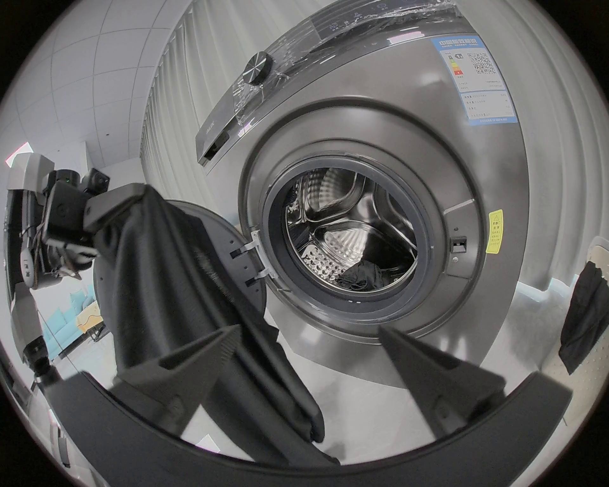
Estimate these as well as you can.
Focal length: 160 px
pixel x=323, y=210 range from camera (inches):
23.2
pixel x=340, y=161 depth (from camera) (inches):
7.9
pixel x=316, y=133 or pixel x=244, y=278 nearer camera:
pixel x=316, y=133
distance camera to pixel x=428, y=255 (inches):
7.5
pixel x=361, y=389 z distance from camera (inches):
15.3
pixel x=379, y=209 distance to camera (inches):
18.3
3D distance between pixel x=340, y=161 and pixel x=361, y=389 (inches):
23.9
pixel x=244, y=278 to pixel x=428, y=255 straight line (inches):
14.3
